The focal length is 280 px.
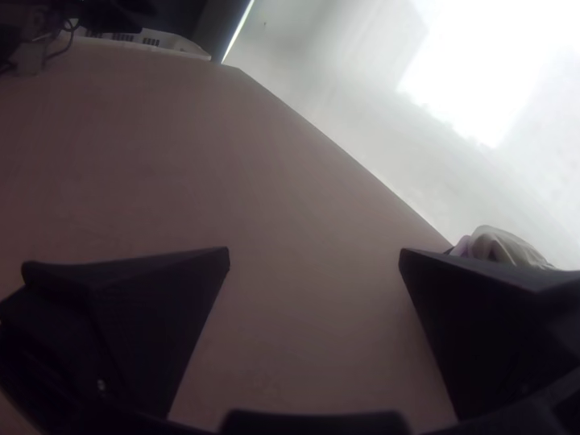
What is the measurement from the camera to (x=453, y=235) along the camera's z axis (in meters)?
0.596

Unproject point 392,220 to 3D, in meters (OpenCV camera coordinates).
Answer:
(0.176, 0.007, 0.455)

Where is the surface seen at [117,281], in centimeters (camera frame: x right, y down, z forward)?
(-3.8, 1.5, 5.2)

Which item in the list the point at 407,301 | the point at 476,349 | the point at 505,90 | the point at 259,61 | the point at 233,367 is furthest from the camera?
the point at 259,61

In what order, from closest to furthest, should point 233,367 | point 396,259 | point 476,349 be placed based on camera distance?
point 476,349 → point 233,367 → point 396,259

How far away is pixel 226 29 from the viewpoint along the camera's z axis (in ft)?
3.820

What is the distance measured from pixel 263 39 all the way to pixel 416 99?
70.7cm

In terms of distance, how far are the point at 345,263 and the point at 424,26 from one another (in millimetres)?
675

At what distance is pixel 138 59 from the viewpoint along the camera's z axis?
0.537m

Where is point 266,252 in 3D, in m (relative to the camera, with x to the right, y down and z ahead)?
(-0.023, 0.035, 0.271)

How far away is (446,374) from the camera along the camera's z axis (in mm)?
67

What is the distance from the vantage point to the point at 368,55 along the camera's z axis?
2.223ft

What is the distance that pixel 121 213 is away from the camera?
218mm

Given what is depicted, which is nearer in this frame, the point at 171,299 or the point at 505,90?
the point at 171,299

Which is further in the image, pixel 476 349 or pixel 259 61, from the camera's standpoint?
pixel 259 61

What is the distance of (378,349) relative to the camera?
0.228m

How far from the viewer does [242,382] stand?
0.528ft

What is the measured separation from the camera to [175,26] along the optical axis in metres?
1.320

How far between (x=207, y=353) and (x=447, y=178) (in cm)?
63.7

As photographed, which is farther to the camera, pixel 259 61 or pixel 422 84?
pixel 259 61

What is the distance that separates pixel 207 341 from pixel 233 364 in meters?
0.023

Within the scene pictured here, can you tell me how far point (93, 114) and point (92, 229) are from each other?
215 millimetres

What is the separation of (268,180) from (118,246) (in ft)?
0.748
